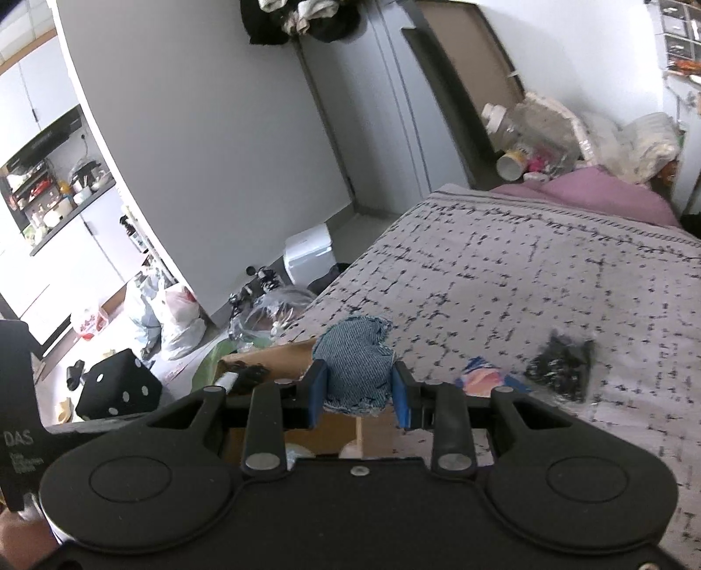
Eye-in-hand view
distance from camera to the point at x=319, y=214? In centimetres, please. A rough figure will do. Format: JSON
=> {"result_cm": 157}
distance from camera to the small colourful flat packet at x=480, y=376? In centimetres, please. A rough figure will do. Format: JSON
=> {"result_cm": 29}
distance from camera to the point at x=494, y=329? In centimetres, please. A rough figure will do. Format: JSON
=> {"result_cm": 35}
distance from camera to the point at x=105, y=347? In centimetres, please. A rough figure will do. Format: JSON
=> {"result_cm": 155}
distance from camera to the point at x=311, y=84? In centimetres, please. A rough figure will do. Format: JSON
=> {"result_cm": 129}
distance from camera to the point at x=182, y=355? In centimetres, please. A rough figure will do. Format: JSON
=> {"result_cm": 125}
Find the depth of the point at x=542, y=313. In centimetres, please. A rough figure will do. Format: JSON
=> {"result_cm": 34}
